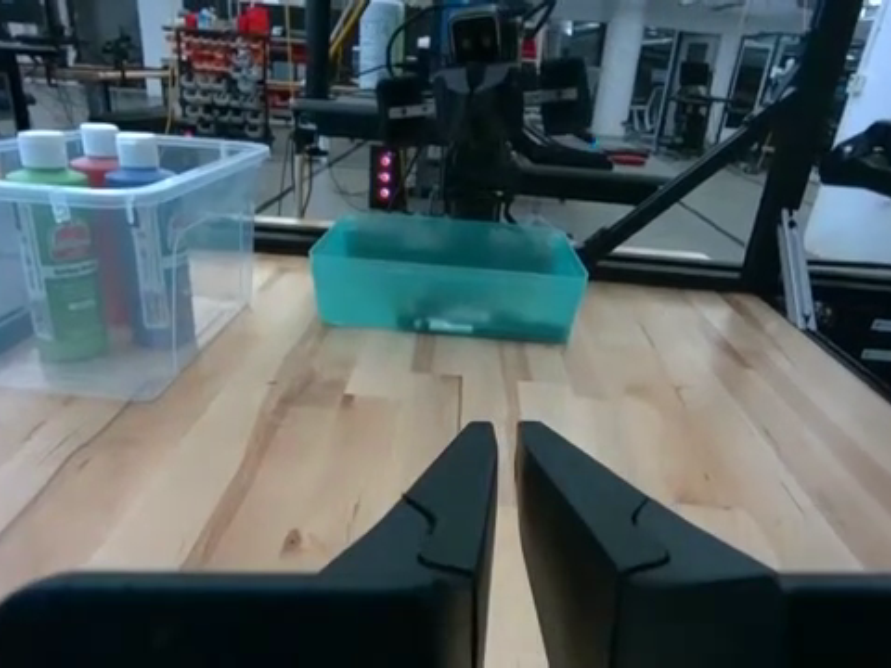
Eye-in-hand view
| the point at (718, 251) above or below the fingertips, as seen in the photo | above |
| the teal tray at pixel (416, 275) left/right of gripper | left |
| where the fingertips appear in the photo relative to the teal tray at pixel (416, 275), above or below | below |
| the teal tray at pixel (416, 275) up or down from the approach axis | down |
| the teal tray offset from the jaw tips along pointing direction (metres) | 0.433 |
